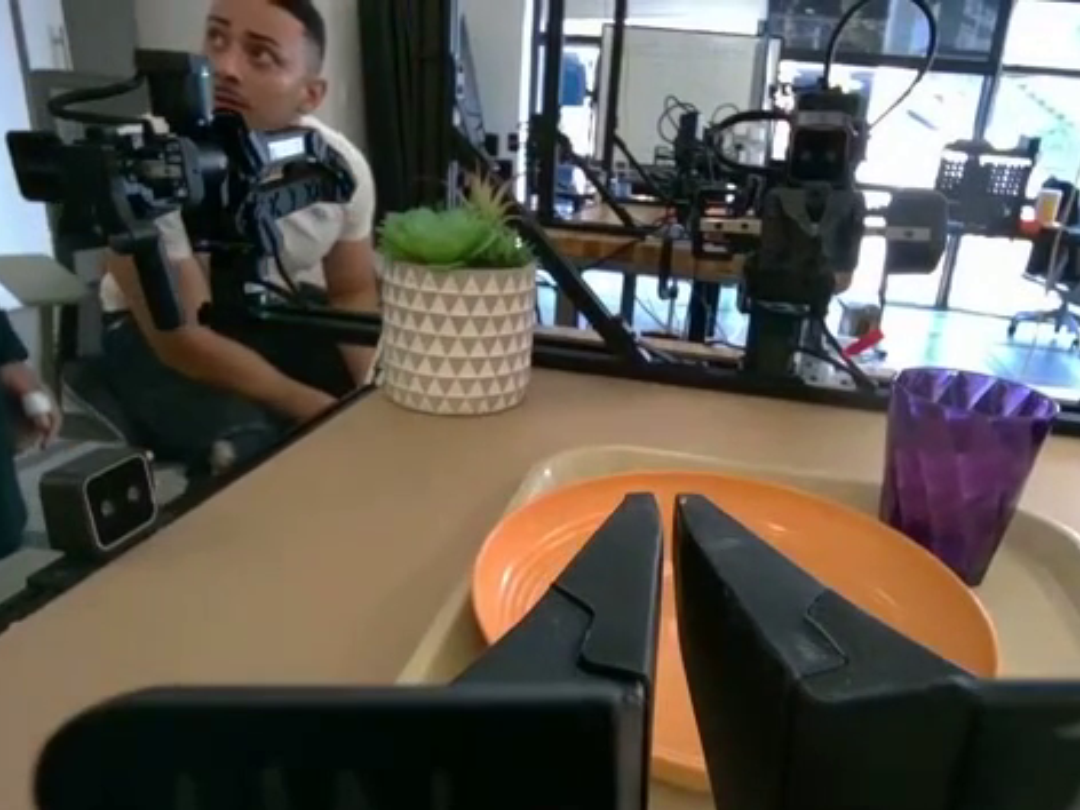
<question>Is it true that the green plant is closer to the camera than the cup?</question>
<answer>no</answer>
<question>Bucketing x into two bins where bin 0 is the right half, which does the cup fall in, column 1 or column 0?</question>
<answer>column 0</answer>
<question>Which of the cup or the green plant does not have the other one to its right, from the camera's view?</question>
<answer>the cup</answer>
